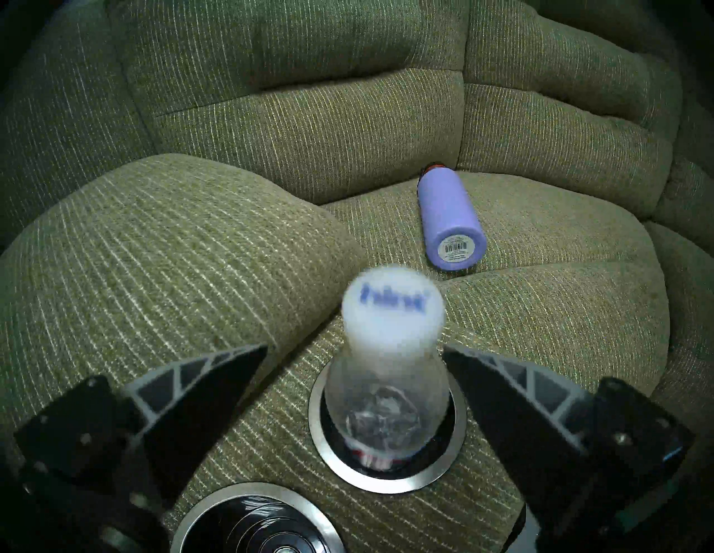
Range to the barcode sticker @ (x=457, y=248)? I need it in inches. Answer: 13.0 in
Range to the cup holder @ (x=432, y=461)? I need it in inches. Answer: 6.2 in
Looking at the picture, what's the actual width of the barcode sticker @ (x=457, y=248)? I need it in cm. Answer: 4.5 cm
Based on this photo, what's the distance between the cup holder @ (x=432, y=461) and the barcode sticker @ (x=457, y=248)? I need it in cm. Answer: 24.2 cm
